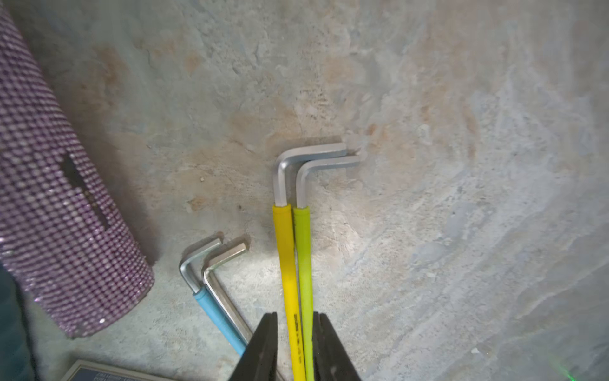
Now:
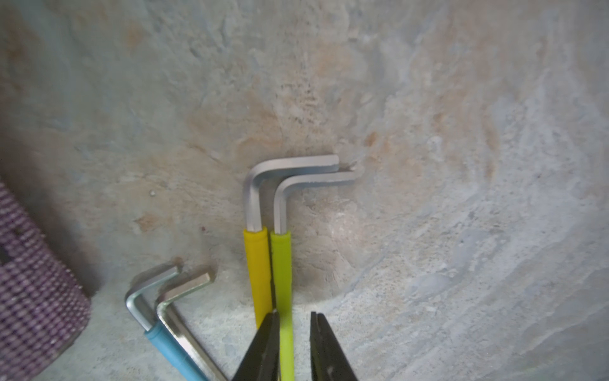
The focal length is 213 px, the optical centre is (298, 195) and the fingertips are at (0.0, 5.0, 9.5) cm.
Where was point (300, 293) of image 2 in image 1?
[317, 261]
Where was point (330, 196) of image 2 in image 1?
[340, 177]
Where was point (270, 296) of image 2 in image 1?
[293, 263]
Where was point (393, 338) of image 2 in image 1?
[399, 302]
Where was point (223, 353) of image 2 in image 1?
[254, 316]
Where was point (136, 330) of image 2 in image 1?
[185, 295]
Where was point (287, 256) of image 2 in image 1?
[307, 228]
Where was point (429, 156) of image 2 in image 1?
[419, 141]
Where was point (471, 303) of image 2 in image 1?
[466, 269]
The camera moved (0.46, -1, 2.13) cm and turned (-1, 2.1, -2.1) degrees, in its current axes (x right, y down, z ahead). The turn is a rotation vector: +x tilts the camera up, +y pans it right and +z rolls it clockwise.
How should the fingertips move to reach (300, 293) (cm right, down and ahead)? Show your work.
Match in image 1: (317, 261)
Lens distortion: small
Without the rotation = (317, 261) rotated by (1, -2.1, 2.1) degrees = (307, 257)
Disparity in y = 257 - 293 = -36 px
Pixels from centre = 257 - 195 = 62 px
Depth = (focal length · move down - pixels from centre · move ahead) / disparity = (213 · (-1) - 62 · 2.13) / (-36) = (-213 - 132.06) / (-36) = -345.06 / (-36) = 9.6 cm
Right of the camera ≈ 0.1 cm
Down from the camera ≈ 4.1 cm
From the fingertips = (right, down, depth) - fingertips = (0.1, 4.1, 9.6) - (0.0, 5.0, 9.5) = (0.1, -0.9, 0.1) cm
Would closing now pinch that exact spot? yes
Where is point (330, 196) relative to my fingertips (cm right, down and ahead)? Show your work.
Match in image 1: (340, 177)
Lens distortion: small
Without the rotation = (340, 177) rotated by (1, -2.1, 2.1) degrees = (333, 175)
Disparity in y = 175 - 196 = -21 px
Pixels from centre = 175 - 195 = -20 px
Depth = (focal length · move down - pixels from centre · move ahead) / disparity = (213 · (-1) - (-20) · 2.13) / (-21) = (-213 - (-42.6)) / (-21) = -170.4 / (-21) = 8.1 cm
Right of the camera = (x - centre x) · depth / focal length = (330 - 298) · 8.1 / 213 = 1.2 cm
Down from the camera = (y - centre y) · depth / focal length = (196 - 195) · 8.1 / 213 = 0.0 cm
From the fingertips = (right, down, depth) - fingertips = (1.2, 0.0, 8.1) - (0.0, 5.0, 9.5) = (1.2, -5.0, -1.4) cm
Would closing now pinch that exact spot? no
